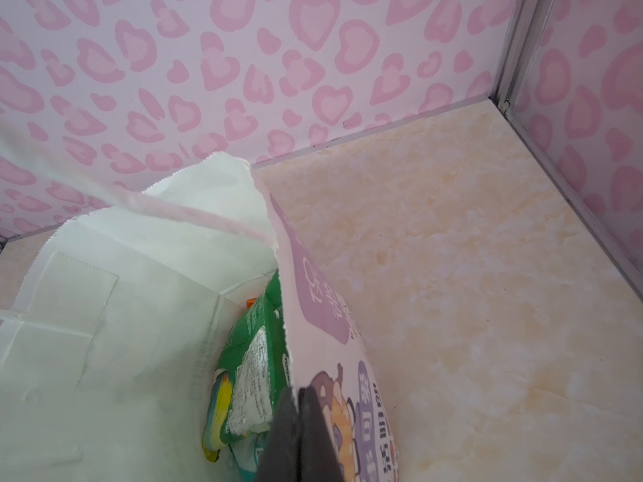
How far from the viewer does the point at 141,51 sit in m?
0.41

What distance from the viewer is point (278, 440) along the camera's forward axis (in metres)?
0.07

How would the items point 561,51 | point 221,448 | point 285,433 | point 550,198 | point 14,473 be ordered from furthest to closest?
point 561,51
point 550,198
point 221,448
point 14,473
point 285,433

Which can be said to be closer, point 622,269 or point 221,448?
point 221,448

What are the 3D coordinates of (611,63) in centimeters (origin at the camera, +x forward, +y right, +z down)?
(36.9, 34.1, -19.8)

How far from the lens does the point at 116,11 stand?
367 millimetres

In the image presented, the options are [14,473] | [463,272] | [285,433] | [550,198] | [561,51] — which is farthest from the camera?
[561,51]

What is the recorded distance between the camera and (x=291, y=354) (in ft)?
0.29

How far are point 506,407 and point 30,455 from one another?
380mm

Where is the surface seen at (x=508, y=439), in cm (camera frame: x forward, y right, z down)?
(28.1, 17.5, 17.6)

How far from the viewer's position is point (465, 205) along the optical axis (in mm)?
418

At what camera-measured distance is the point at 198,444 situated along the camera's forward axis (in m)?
0.24

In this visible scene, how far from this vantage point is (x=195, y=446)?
238 mm

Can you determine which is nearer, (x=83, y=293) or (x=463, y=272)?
(x=83, y=293)

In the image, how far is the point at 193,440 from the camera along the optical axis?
0.24 m

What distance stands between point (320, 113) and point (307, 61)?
8.9 cm

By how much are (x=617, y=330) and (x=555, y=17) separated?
396 mm

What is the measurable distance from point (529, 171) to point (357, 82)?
292mm

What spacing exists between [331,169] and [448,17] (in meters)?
0.27

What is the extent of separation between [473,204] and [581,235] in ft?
0.39

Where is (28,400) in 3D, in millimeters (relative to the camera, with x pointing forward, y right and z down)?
(146, -172, 87)

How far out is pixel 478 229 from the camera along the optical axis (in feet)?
1.30

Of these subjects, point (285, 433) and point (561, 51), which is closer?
point (285, 433)
